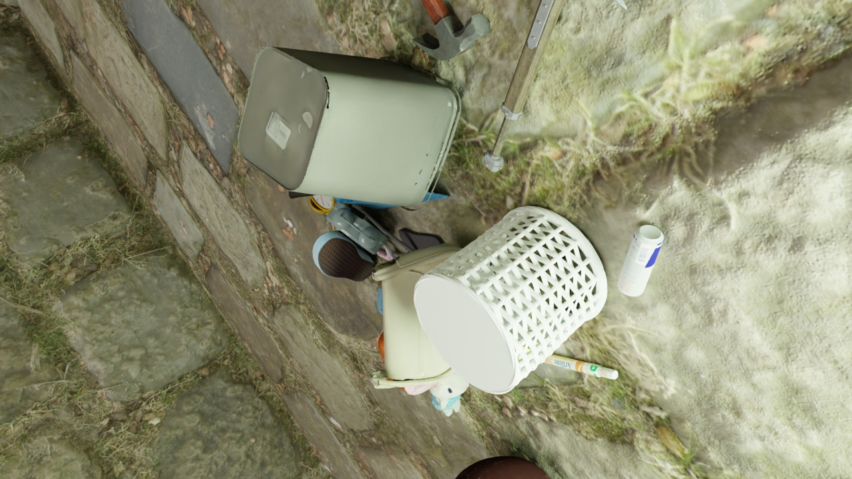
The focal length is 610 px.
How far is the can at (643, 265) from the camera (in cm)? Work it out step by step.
Edge pixels: (654, 225), (626, 295)
Actual size ≈ 8.9 cm
Size in pixels = sqrt((654 - 626)^2 + (295 - 225)^2) = 75 px
Distance from the camera = focal length * actual size / size in pixels = 610 * 8.9 / 75 = 72.4 cm
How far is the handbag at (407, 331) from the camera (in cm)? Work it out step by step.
Edge pixels: (417, 249), (414, 385)
Actual size ≈ 22.5 cm
Size in pixels = sqrt((417 - 414)^2 + (385 - 249)^2) = 136 px
Distance from the camera = focal length * actual size / size in pixels = 610 * 22.5 / 136 = 100.9 cm
